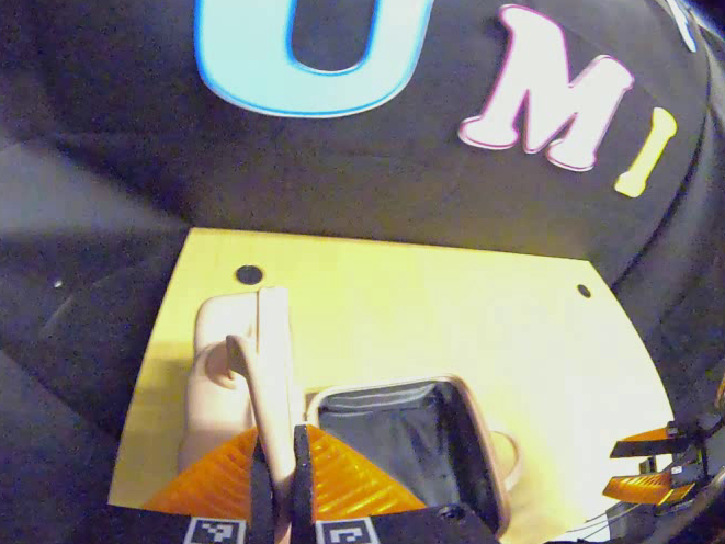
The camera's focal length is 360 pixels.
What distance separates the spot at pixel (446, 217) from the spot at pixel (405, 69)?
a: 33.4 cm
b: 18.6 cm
a
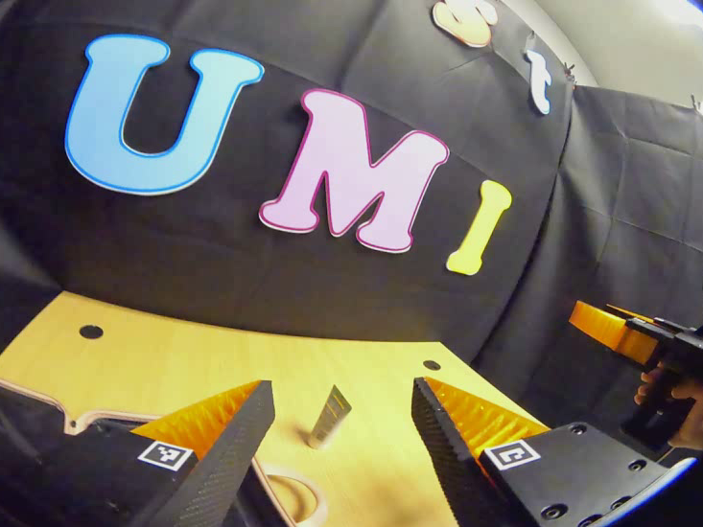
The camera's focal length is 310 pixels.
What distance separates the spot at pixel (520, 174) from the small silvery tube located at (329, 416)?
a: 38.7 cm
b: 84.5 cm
b
